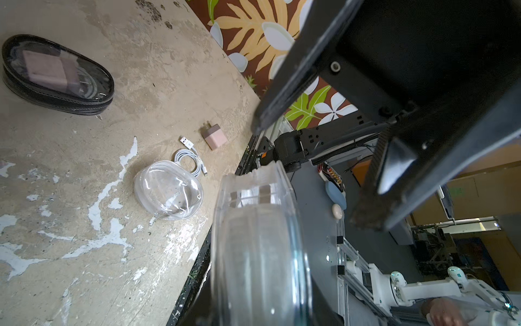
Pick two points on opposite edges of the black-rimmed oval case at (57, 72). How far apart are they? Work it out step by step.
True size ≈ 8.2 cm
Opposite edges: (44, 106), (67, 48)
Size in pixels = √((67 - 44)² + (106 - 48)²) = 62 px
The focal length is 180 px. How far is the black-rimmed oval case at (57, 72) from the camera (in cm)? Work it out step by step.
Depth = focal length × true size / size in pixels = 180 × 8.2 / 62 = 23.8 cm
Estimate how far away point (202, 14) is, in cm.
60.4
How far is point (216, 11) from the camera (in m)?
0.587
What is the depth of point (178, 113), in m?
0.390
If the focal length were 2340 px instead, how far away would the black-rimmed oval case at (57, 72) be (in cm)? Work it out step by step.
Depth = focal length × true size / size in pixels = 2340 × 8.2 / 62 = 309.5 cm
